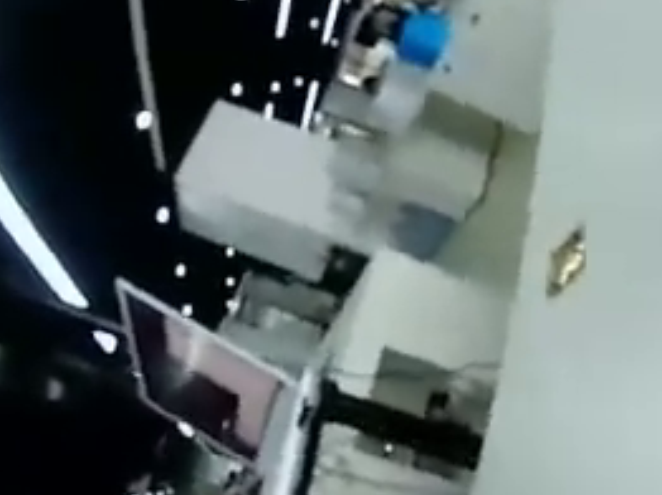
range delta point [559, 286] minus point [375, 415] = -0.28 m
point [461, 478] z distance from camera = 1.74 m
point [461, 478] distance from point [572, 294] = 1.55 m
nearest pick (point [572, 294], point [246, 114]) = point [572, 294]
